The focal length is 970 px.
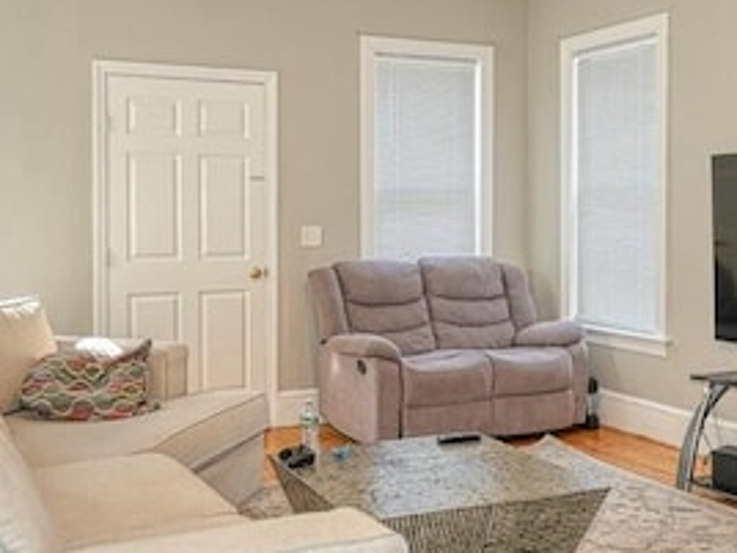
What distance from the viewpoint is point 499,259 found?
6.15 m

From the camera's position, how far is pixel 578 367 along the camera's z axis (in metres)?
5.32

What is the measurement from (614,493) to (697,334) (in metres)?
1.16

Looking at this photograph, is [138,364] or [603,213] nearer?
[138,364]

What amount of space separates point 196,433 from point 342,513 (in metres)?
1.96

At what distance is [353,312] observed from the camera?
17.7ft

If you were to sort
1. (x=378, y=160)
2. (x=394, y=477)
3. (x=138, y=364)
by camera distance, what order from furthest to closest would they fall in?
(x=378, y=160) → (x=138, y=364) → (x=394, y=477)

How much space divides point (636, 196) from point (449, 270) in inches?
45.3

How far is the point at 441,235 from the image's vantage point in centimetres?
610

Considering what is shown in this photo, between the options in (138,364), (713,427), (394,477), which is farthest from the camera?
(713,427)

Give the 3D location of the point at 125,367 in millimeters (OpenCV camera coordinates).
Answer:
(-940, 348, 3800)

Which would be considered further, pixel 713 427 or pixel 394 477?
pixel 713 427

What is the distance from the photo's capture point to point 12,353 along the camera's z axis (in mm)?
3775

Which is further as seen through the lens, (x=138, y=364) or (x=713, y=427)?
(x=713, y=427)

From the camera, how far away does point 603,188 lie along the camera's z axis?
5.66m

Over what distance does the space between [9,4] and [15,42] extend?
195 millimetres

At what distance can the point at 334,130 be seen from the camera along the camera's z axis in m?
5.69

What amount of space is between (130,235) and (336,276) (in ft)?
3.74

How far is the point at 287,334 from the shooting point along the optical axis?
18.5 feet

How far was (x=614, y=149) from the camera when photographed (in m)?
5.55

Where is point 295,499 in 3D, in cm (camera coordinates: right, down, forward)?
(-22, 67, 298)

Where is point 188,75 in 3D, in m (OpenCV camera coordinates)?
(-0.99, -1.11, 5.33)

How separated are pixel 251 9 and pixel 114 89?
912 mm
